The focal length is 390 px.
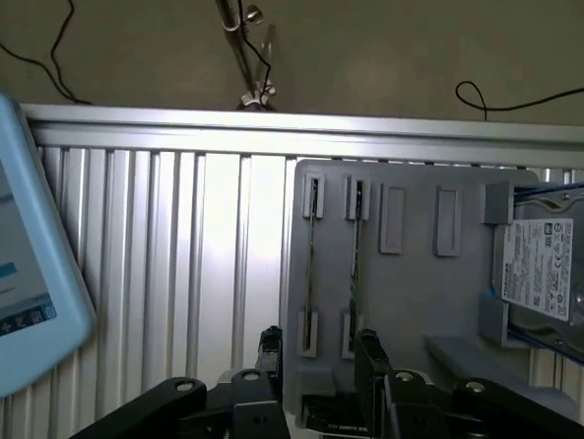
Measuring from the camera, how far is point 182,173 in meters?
0.335

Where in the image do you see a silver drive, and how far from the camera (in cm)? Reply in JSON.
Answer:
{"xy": [553, 272], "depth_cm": 24.1}

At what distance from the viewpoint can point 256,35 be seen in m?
1.189

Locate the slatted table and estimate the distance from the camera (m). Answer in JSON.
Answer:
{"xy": [167, 242], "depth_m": 0.334}

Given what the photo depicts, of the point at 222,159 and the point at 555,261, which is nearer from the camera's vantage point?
the point at 555,261

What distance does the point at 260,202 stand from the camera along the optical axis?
336mm

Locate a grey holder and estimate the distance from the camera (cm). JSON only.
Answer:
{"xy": [415, 283], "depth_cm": 32.2}

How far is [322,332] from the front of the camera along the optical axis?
0.317 meters

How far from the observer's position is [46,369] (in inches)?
11.66

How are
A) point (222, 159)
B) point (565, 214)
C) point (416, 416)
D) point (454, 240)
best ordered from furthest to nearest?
point (222, 159) → point (454, 240) → point (565, 214) → point (416, 416)

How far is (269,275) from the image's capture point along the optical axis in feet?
1.097

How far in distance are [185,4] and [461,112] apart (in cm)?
91.8

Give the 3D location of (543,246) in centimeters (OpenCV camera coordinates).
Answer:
(16.4, 1.8, 25.4)

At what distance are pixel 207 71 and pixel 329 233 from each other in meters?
1.044

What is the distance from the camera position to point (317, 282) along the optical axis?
32.0 cm

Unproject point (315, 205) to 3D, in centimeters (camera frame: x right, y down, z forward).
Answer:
(1.9, -1.1, 30.7)

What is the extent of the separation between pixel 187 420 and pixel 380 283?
249 millimetres

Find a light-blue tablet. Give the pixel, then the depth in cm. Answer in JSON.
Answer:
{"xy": [11, 253], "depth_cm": 29.5}

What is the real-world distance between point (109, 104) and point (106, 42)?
19.6 centimetres

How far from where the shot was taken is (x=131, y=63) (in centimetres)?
120.6

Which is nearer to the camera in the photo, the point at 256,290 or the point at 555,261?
the point at 555,261
